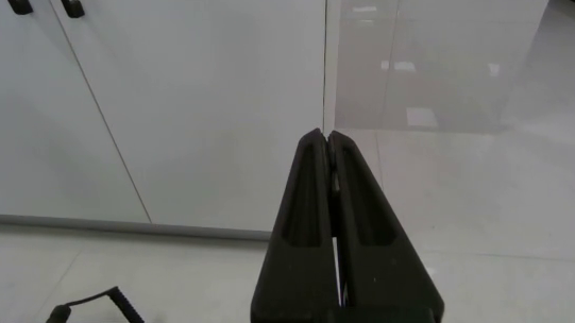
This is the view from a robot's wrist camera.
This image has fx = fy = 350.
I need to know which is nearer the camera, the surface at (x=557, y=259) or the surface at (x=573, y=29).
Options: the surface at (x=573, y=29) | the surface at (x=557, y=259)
the surface at (x=557, y=259)
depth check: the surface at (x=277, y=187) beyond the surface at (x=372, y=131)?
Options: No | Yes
No
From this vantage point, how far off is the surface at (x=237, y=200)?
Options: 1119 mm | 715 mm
715 mm
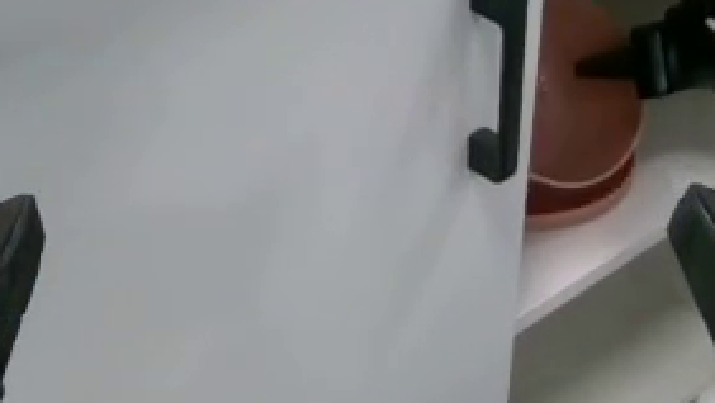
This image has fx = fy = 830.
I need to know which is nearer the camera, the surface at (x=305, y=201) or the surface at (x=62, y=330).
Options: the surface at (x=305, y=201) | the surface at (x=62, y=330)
the surface at (x=62, y=330)
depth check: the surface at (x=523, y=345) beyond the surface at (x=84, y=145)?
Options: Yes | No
Yes
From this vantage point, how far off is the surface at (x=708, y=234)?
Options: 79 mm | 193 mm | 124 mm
124 mm
